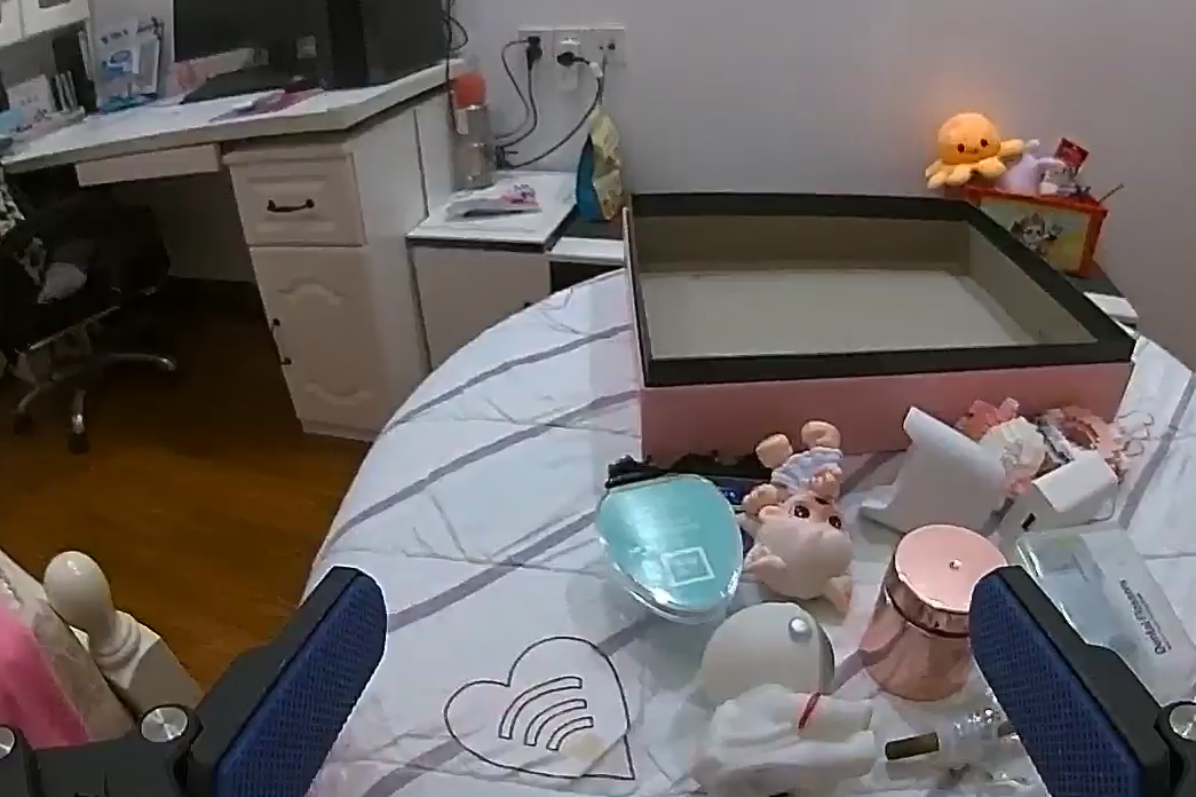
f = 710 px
> With image x growing to the right, if the target is the teal round compact and the gripper is at the rose-gold jar, is the error (target x minus gripper x) positive or negative?
negative
> If a grasp were aimed at the exact centre of this view, on which side of the rose-gold jar would the gripper close, right or left?
left
